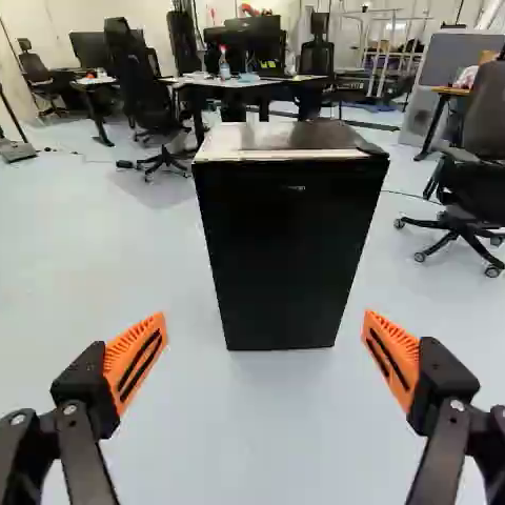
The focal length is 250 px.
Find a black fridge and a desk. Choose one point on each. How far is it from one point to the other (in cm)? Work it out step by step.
Black fridge: pixel (287, 253), depth: about 75.1 cm
Desk: pixel (253, 83), depth: about 195.2 cm
Offset across the image: about 138.7 cm
Depth offset = 195.2 - 75.1 = 120.1 cm
Total distance = sqrt(offset across the image^2 + depth offset^2) = sqrt(138.7^2 + 120.1^2) = 183.5 cm
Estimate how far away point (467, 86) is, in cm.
241.9
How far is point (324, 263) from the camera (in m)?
0.79
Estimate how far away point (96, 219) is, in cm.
201.5
